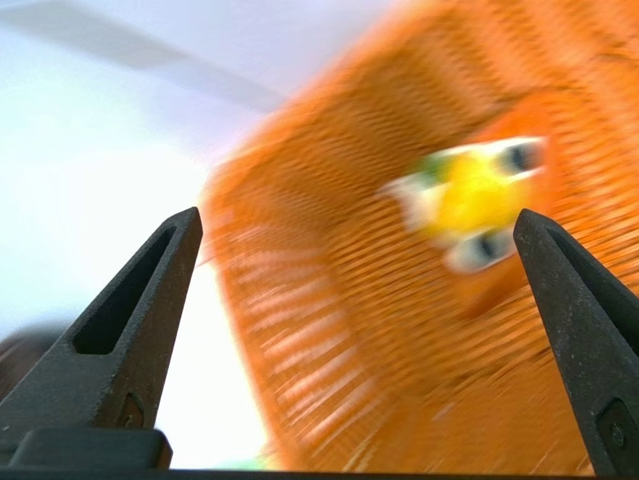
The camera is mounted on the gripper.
The actual distance between point (x=572, y=195) and point (x=271, y=276) is close to 17 centimetres.
The camera is separated from point (x=615, y=147) by 21 centimetres.
From where the picture was taken, point (x=438, y=227) is about 20 centimetres away.
Of the two, point (x=497, y=224) and point (x=572, y=195), the farther is point (x=572, y=195).
Looking through the camera, point (x=271, y=276) is about 26 centimetres away.
Point (x=586, y=90) lies at roughly 22 centimetres from the camera.
The Euclidean distance from point (x=586, y=90) to point (x=615, y=147) measures 3 centimetres.
The actual distance between point (x=438, y=227) and point (x=497, y=224) is close to 3 centimetres.
